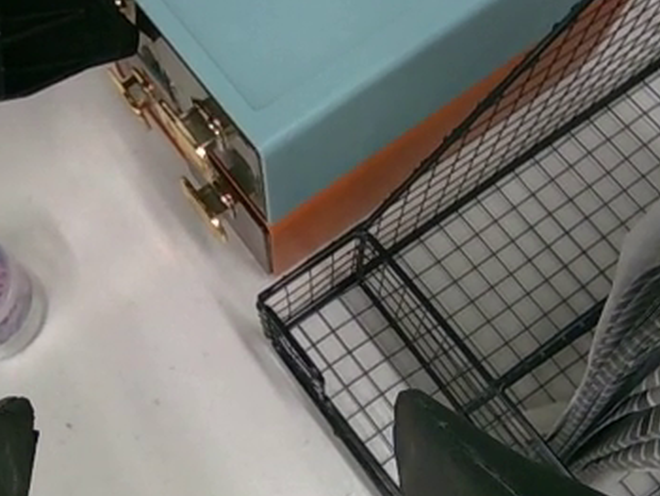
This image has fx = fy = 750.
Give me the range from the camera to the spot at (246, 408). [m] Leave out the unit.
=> 0.38
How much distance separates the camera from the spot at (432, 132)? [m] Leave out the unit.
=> 0.37
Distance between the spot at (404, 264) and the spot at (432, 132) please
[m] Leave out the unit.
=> 0.08
